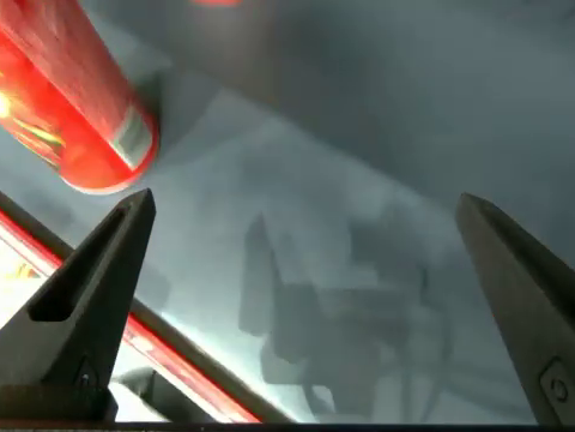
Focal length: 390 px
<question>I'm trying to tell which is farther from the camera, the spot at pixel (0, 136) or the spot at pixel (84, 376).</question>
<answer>the spot at pixel (0, 136)</answer>
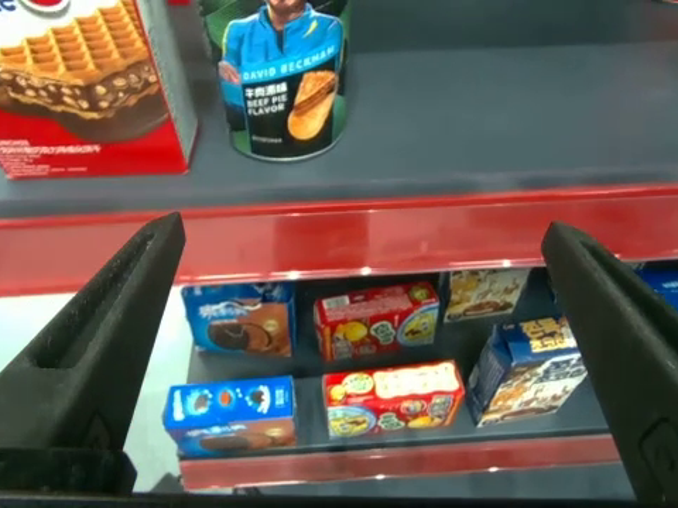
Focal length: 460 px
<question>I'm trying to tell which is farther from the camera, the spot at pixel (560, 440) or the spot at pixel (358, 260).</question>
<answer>the spot at pixel (560, 440)</answer>
